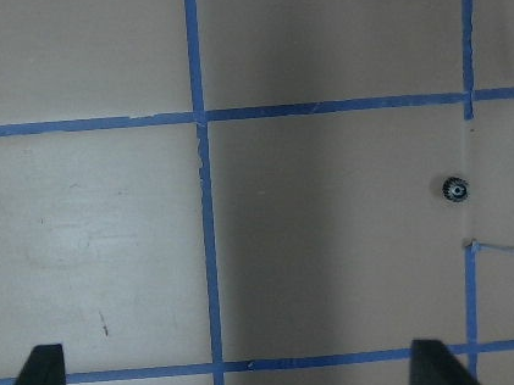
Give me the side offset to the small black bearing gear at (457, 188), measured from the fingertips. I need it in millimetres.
226 mm to the right
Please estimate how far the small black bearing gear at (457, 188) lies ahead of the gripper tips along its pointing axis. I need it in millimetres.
Roughly 353 mm
